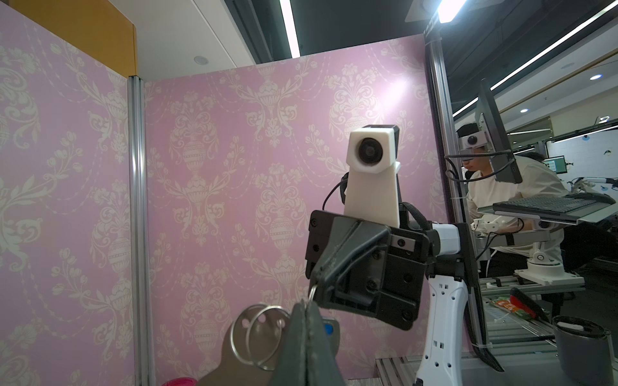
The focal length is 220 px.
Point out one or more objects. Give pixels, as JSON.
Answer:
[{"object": "keyring", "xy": [232, 330]}, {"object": "keys", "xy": [330, 329]}]

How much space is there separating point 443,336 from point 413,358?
34.0 centimetres

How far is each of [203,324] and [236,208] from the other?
36.5 centimetres

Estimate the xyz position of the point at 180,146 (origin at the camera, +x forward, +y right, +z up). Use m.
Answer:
(0.748, -0.436, 0.137)

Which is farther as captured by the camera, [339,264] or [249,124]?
[249,124]

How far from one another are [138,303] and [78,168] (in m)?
0.415

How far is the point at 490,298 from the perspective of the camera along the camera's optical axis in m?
0.893

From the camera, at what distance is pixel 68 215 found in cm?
53.7

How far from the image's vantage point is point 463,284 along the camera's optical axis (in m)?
0.414

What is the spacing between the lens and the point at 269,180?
716 mm

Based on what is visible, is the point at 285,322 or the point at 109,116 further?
the point at 109,116

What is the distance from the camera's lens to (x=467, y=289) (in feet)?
1.402

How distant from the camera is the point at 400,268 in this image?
16.9 centimetres

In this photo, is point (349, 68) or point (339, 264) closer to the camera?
point (339, 264)

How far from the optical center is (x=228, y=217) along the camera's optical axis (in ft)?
2.356

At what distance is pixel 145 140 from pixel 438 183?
3.234ft

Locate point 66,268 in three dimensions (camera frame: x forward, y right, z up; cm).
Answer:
(52.3, -58.0, -17.9)

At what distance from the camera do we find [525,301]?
0.737 meters
